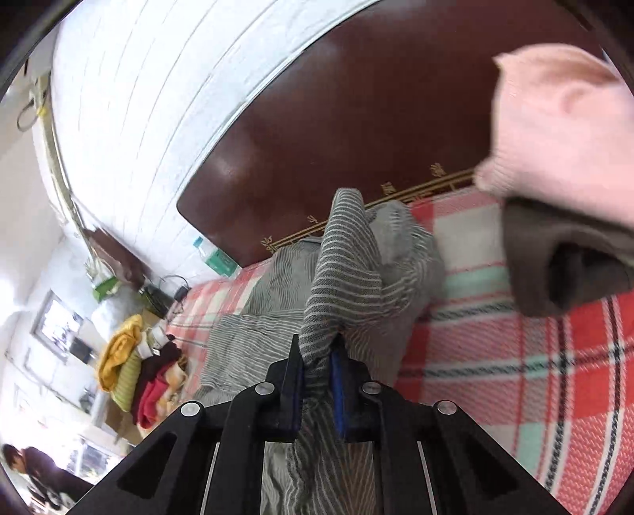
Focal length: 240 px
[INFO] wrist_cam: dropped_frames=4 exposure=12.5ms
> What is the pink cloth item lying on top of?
It's on top of a dark grey-brown cloth item.
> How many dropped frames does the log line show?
4 frames
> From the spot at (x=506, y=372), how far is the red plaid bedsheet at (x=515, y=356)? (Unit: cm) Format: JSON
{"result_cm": 1.3}
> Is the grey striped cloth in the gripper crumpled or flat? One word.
Crumpled
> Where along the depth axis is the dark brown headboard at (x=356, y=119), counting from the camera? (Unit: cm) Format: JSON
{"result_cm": 24.3}
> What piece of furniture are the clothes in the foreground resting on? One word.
Bed
